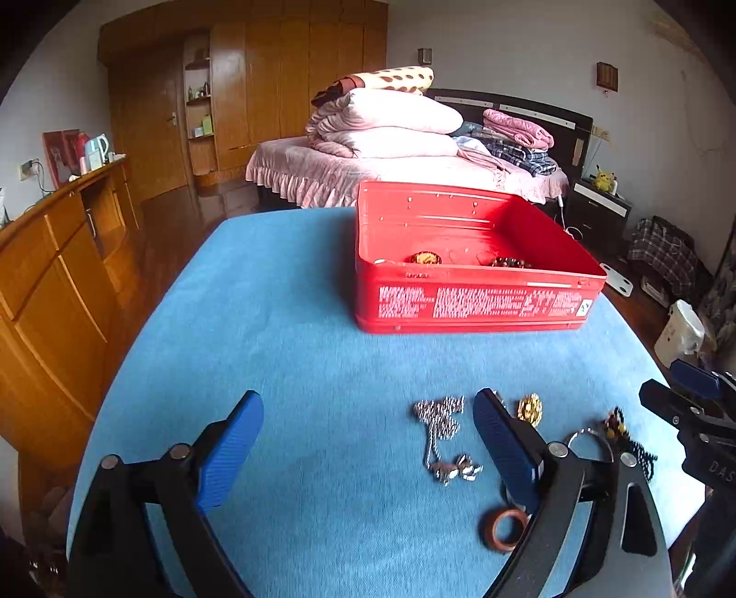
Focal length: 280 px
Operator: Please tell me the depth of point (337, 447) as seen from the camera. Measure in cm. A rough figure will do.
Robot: about 16cm
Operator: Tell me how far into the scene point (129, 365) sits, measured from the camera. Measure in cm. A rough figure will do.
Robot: about 19cm
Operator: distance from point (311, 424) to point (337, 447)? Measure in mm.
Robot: about 24mm
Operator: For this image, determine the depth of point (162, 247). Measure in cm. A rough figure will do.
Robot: about 151cm
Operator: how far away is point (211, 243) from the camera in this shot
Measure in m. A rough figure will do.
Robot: about 0.36m
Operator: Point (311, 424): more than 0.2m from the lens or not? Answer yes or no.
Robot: no
